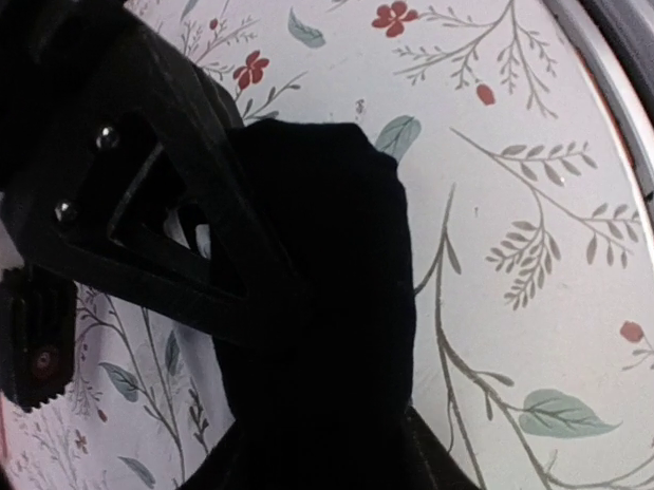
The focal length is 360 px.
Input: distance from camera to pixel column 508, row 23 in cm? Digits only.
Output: 10.2
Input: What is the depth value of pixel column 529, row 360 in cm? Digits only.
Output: 8.8
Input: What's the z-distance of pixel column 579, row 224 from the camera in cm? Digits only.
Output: 8.8
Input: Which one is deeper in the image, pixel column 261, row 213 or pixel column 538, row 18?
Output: pixel column 538, row 18
